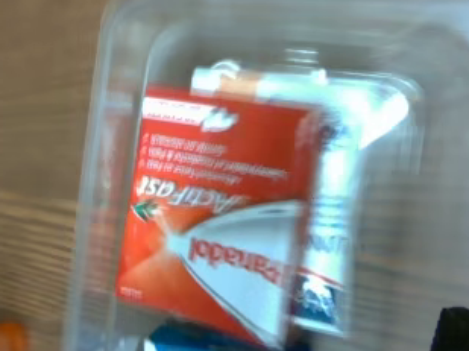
Would the container @ x=448, y=43 be cut away before the middle if you cropped the photo bit by bit from its left side? No.
Assuming x increases rightward, does the container @ x=448, y=43 have a smaller x-coordinate than the image's centre pixel? No.
